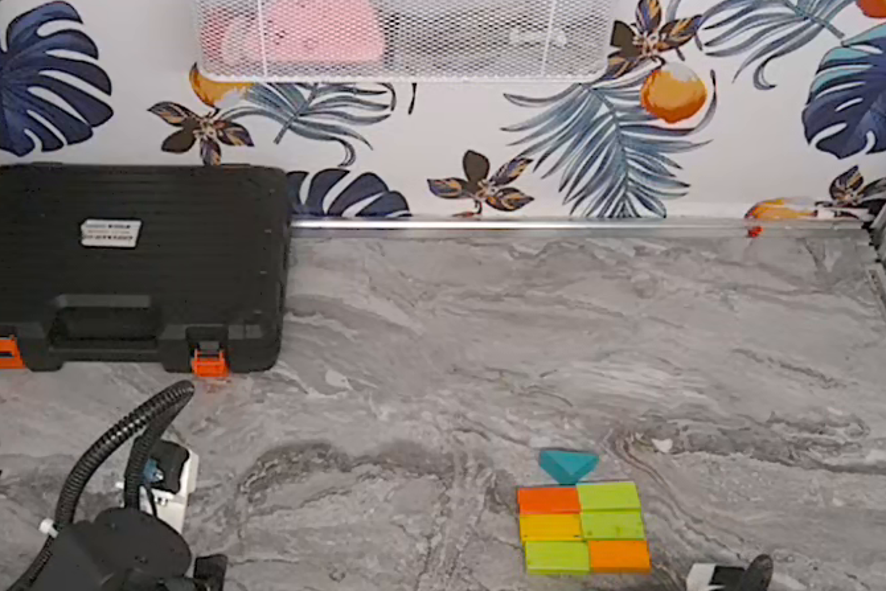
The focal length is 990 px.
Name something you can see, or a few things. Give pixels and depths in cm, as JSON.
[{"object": "teal block", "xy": [565, 467], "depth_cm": 99.7}, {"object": "yellow block", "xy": [536, 526], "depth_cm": 97.2}, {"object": "black tool case", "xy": [60, 267], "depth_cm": 112.0}, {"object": "pink triangle sign", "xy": [323, 13], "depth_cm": 91.7}]
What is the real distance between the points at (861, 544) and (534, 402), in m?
0.347
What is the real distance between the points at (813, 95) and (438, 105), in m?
0.431
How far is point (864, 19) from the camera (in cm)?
105.1
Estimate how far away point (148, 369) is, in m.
1.111
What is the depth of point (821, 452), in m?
1.042
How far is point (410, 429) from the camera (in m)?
1.052
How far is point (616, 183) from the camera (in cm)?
124.1
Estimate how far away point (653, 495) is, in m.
1.010
